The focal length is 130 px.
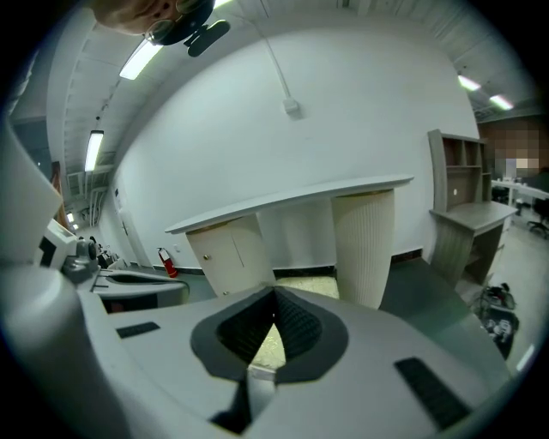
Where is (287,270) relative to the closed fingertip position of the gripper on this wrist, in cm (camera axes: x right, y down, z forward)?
(11.0, 38.2, 97.3)

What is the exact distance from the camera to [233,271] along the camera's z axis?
0.556 metres

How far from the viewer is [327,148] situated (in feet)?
2.448

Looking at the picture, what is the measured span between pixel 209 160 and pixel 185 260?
1.251 meters

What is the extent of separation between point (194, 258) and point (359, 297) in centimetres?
161.6

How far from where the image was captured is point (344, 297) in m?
0.596

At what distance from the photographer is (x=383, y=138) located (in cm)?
62.5

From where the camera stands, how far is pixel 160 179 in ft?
3.770

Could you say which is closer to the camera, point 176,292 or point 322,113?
point 176,292

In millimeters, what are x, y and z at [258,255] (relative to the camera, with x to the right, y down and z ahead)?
(-88, 180, 642)

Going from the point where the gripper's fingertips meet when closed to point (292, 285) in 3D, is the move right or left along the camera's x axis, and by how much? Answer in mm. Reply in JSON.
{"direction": "right", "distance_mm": 68}

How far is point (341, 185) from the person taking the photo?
0.401 meters

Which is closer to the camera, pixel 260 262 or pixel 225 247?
pixel 225 247

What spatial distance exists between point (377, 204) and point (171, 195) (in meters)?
1.688

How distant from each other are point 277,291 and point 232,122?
1.139 meters

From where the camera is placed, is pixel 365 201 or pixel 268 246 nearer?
pixel 365 201

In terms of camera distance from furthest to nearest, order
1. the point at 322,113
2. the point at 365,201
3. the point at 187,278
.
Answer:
1. the point at 187,278
2. the point at 322,113
3. the point at 365,201

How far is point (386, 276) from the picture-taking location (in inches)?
18.77

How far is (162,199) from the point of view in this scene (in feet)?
4.006

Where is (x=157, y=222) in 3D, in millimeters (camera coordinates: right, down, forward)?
(-1582, 24, 1370)

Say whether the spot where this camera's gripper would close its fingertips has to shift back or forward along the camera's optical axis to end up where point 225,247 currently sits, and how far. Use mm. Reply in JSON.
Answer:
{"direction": "forward", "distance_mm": 417}

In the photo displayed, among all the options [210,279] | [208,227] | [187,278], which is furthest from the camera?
[187,278]

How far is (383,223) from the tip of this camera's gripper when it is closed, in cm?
49.7

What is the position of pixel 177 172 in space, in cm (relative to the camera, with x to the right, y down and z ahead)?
(-97.5, -47.8, 106.4)

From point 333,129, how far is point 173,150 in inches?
56.55

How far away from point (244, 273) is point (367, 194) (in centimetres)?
60.9

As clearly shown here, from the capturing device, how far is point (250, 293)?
0.094 meters
